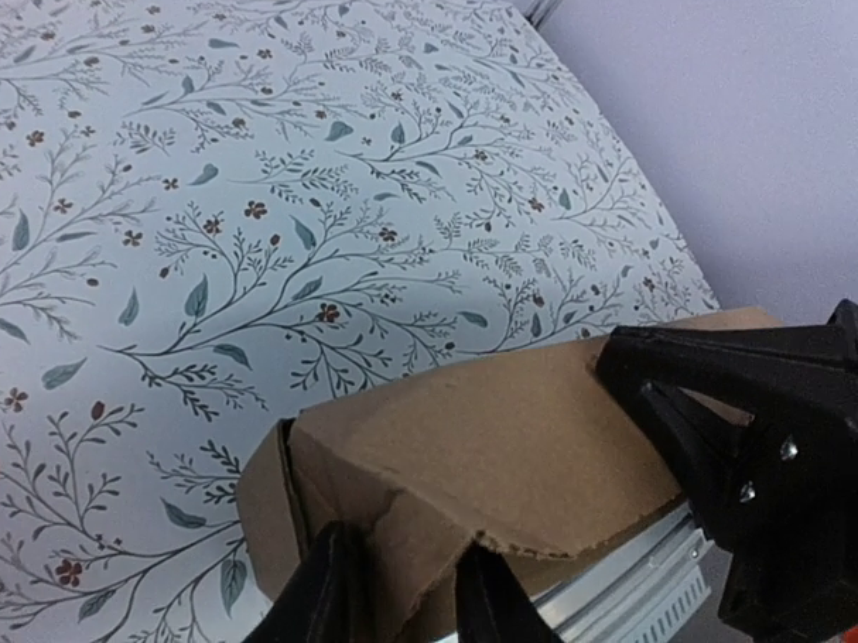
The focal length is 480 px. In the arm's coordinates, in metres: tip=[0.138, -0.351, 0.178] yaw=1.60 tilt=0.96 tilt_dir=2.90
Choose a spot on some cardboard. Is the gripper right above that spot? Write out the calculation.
Cardboard: pixel (508, 452)
Spot straight below the gripper: (402, 545)
Offset right in the picture ≈ 0.024 m
Offset up in the picture ≈ 0.020 m
Picture right, in the arm's axes = (cos(yaw), sin(yaw)) = (cos(1.60), sin(1.60)) = (-0.029, 1.000)
Picture up, in the arm's axes = (-sin(yaw), cos(yaw)) = (-1.000, -0.029)
Move = offset right · picture right + offset up · picture up = 0.024 · (-0.029, 1.000) + 0.020 · (-1.000, -0.029) = (-0.021, 0.023) m
Goal = tip + move = (0.138, -0.351) + (-0.021, 0.023) = (0.117, -0.328) m
Length of the move = √((-0.021)² + 0.023²) = 0.031 m
Lined up (within 0.02 m)? 0.031 ≥ 0.02, so no
